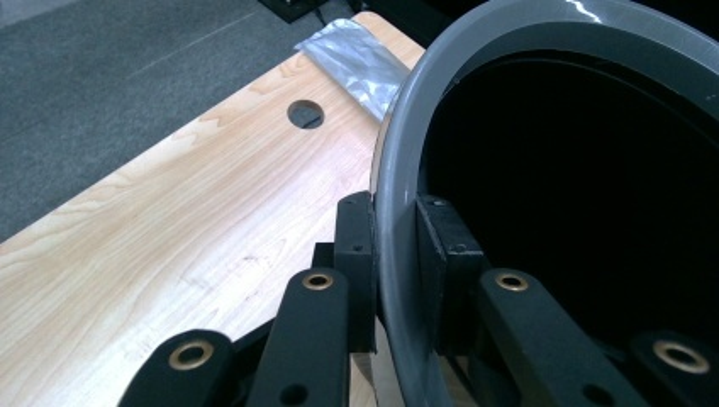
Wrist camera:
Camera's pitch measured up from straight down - 30°
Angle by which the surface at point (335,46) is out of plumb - 77°
